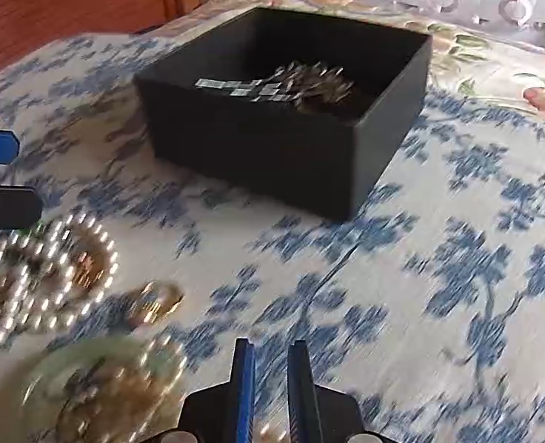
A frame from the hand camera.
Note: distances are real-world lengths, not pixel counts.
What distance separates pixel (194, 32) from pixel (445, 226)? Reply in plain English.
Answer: Around 1036 mm, point to point.
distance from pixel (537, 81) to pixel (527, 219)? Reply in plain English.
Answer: Somewhere around 973 mm.
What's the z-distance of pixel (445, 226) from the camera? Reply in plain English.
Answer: It's 213 mm away.
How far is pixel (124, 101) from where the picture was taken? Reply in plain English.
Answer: 328 mm from the camera.
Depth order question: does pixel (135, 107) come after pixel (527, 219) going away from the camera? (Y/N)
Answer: Y
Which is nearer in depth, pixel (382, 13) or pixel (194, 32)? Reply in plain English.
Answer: Pixel (194, 32) is closer.
